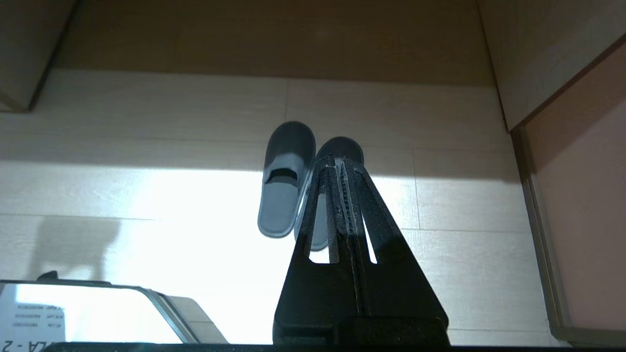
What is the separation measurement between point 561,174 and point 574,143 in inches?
2.67

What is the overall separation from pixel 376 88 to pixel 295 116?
228 mm

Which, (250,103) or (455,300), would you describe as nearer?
(455,300)

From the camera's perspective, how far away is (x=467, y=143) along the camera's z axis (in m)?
0.770

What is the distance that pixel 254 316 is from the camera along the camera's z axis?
0.615 m

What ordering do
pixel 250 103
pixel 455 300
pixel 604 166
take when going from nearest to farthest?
1. pixel 604 166
2. pixel 455 300
3. pixel 250 103

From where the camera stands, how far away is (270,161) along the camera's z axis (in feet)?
2.326

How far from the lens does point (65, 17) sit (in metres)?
0.849

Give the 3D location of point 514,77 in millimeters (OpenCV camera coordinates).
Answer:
(484, -241, 759)

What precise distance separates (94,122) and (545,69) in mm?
1030

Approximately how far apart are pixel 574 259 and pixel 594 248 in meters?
0.052

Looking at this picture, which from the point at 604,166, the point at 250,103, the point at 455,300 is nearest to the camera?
the point at 604,166

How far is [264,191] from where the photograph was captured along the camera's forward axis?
2.300 ft

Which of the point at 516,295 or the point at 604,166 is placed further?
the point at 516,295

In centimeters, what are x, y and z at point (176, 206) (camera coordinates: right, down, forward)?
(-30.3, 6.6, 69.0)

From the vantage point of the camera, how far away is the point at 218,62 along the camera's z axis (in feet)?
2.742

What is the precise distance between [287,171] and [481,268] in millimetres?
458

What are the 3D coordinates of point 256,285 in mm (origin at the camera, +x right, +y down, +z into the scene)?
(-120, 220, 637)

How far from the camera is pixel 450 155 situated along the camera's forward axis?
758mm

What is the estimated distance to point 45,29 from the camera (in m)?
0.786

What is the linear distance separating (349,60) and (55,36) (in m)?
0.775

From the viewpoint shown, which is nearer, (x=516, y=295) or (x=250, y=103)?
(x=516, y=295)

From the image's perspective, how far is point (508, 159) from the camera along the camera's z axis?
759 millimetres
